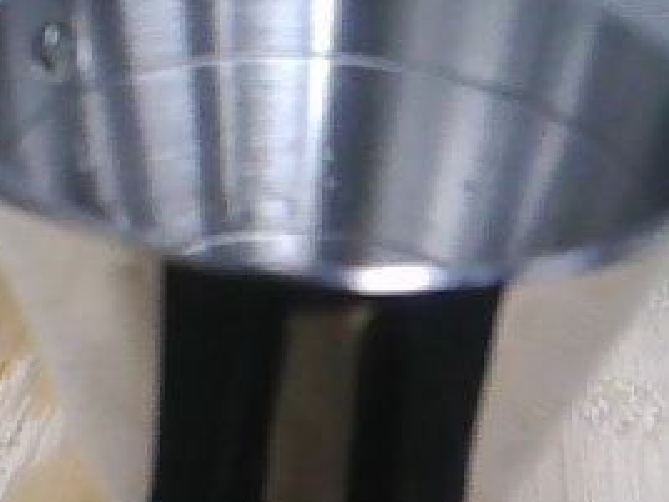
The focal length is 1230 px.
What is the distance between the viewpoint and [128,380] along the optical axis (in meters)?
0.064

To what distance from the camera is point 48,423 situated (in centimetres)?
21.4

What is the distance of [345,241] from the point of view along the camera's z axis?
0.349 feet

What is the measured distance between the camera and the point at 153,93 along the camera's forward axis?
94mm

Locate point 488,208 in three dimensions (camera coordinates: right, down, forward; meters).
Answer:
(0.012, -0.003, 0.097)

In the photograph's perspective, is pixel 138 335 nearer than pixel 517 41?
Yes

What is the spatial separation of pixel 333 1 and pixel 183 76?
13 millimetres

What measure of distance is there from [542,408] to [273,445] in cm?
1.6

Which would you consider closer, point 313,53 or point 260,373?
point 260,373

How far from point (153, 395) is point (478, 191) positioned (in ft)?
0.139

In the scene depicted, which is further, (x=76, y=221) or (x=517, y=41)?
(x=517, y=41)

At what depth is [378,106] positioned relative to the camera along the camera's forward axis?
9.9 cm

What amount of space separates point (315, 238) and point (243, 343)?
5.0 centimetres

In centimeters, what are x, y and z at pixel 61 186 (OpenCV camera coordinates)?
(-2.0, -0.5, 8.9)

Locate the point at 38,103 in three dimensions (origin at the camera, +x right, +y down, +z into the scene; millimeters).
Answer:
(-21, -10, 85)

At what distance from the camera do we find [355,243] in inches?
4.18

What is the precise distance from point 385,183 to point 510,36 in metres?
0.017

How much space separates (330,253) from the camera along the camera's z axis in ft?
0.352

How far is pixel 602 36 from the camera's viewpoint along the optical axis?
0.283ft

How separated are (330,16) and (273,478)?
0.043m

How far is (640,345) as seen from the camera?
255mm
